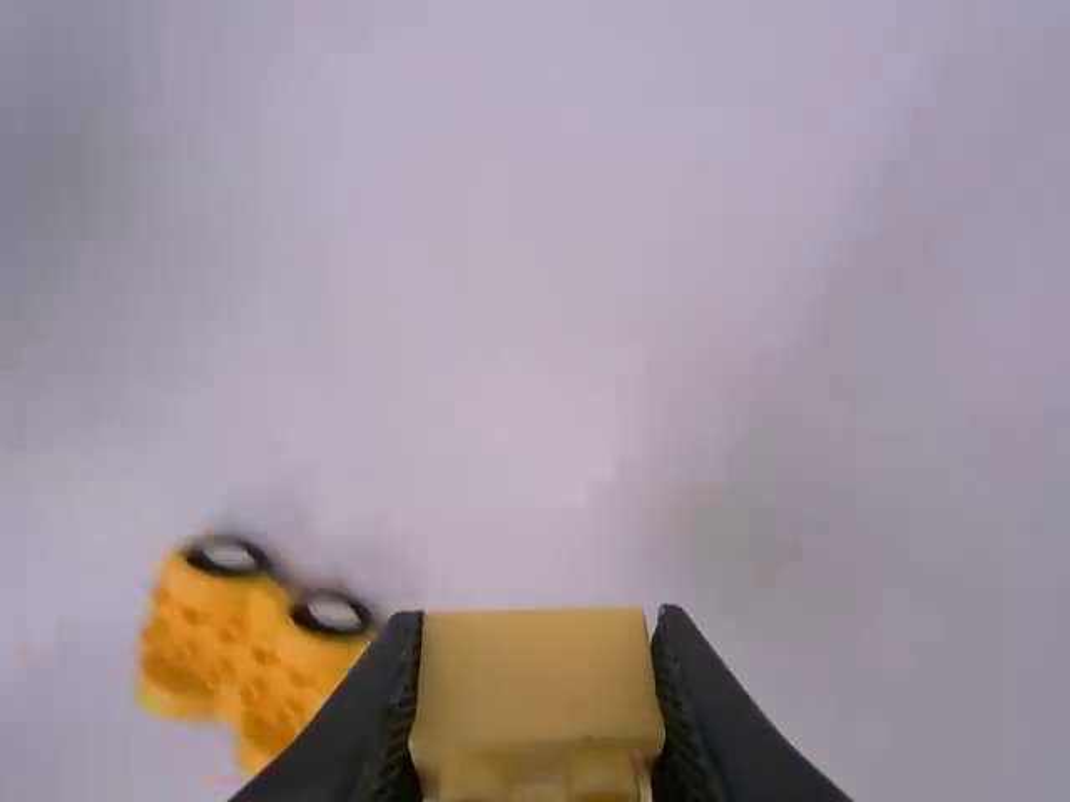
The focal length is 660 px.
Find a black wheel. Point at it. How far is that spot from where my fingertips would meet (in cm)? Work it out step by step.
Where the fingertips would meet: pixel (541, 648), depth ≈ 9.5 cm
Black wheel: pixel (321, 610), depth ≈ 22.6 cm
Forward = object depth - fingertip depth = 22.6 - 9.5 = 13.1 cm
Right of the fingertips ≈ -7.5 cm
Down from the fingertips ≈ 3.5 cm
Total distance = √(forward² + right² + down²) = √(13.1² + (-7.5)² + 3.5²) = 15.5 cm
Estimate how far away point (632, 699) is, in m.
0.080
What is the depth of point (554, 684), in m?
0.081
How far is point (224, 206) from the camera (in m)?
0.256
